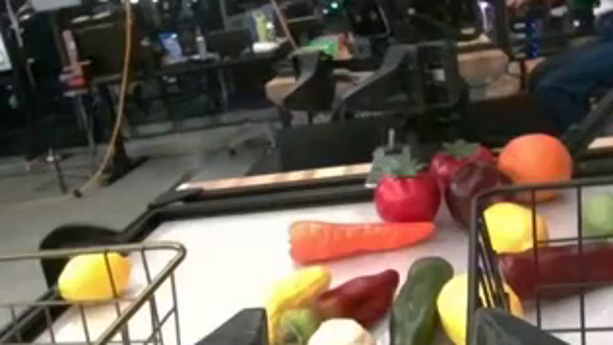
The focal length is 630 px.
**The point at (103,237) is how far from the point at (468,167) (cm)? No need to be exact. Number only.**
42

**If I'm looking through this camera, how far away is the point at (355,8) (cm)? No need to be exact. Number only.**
62

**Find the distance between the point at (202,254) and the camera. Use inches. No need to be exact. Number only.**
27

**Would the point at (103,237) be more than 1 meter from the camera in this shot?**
No

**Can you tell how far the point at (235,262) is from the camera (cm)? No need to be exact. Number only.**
65

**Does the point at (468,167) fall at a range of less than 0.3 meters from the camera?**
No

